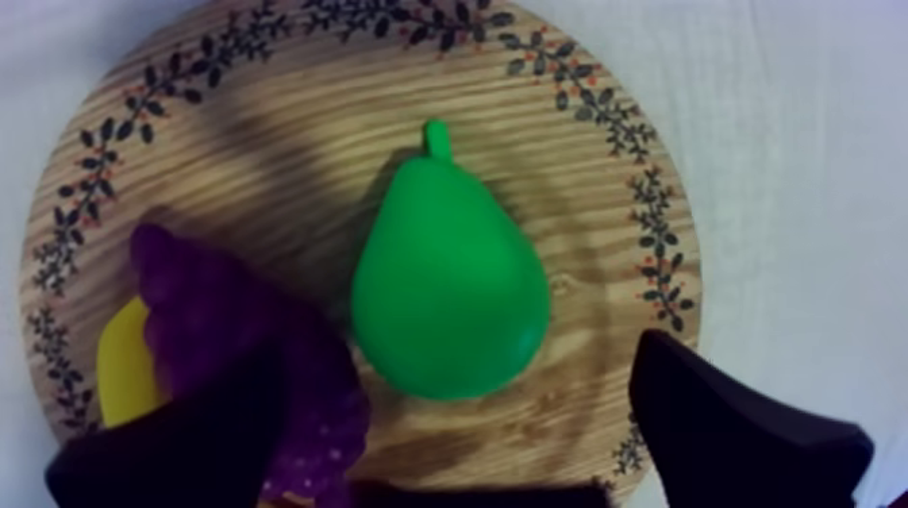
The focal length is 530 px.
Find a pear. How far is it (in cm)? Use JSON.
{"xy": [450, 291], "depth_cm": 16.5}
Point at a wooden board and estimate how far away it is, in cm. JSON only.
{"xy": [339, 147], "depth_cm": 19.9}
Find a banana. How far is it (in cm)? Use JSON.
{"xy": [126, 360], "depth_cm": 17.4}
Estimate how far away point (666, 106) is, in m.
0.230
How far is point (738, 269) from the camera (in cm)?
25.9
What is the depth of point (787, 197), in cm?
25.8
